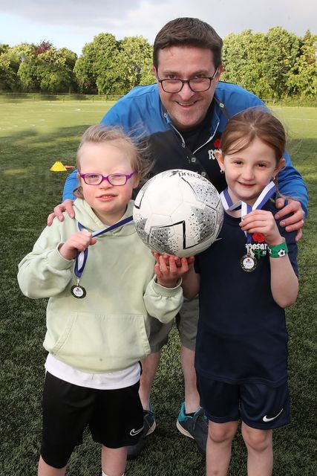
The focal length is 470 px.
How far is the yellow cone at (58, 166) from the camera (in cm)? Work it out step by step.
Endpoints: (49, 170), (67, 169)
True size ≈ 35.0 cm
Size in pixels = √((67 − 49)² + (170 − 169)²) = 18 px
Depth = focal length × true size / size in pixels = 470 × 35.0 / 18 = 913.9 cm
